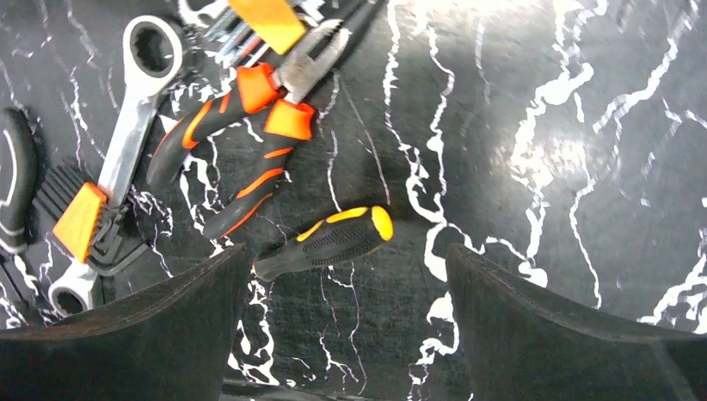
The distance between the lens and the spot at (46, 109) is 8.7 inches.
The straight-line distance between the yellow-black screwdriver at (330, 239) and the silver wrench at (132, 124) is 5.0 inches.
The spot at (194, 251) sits 9.4 inches from the camera.
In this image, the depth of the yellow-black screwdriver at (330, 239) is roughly 7.4 inches.
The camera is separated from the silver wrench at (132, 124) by 8.0 inches.
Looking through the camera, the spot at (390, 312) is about 8.9 inches away.
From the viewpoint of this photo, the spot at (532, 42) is 6.3 inches away.
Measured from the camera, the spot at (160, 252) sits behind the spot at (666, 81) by 3.5 inches.
